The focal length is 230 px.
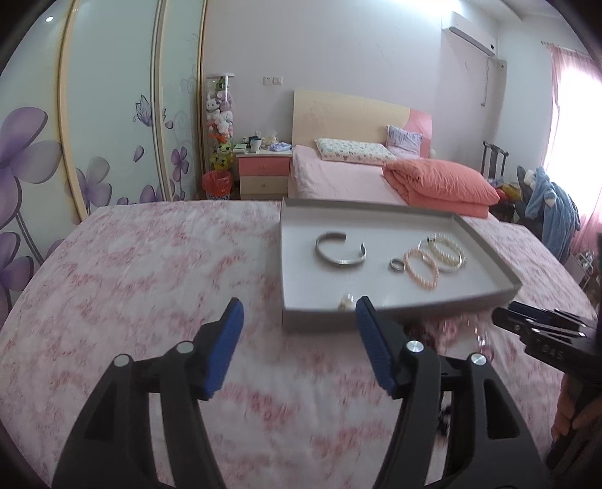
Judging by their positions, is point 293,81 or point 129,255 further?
point 293,81

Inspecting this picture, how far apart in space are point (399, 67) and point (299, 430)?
8.642 ft

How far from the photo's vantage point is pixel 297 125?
191.3 centimetres

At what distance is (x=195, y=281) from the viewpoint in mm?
233

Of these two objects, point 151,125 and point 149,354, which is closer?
point 149,354

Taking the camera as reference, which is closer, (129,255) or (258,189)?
(129,255)

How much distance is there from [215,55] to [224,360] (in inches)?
93.63

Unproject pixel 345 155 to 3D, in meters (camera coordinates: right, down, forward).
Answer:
(0.353, -0.706, 1.693)

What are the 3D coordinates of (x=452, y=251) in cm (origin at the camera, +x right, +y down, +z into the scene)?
(24.2, 0.9, 31.1)

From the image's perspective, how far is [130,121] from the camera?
0.826m

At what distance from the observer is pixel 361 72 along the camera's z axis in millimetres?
1693

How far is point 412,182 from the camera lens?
46.33 inches

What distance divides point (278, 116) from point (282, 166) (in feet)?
1.798

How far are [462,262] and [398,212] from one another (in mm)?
137

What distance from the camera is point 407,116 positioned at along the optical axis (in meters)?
1.901

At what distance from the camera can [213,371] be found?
0.221 ft

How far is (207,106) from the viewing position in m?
1.607
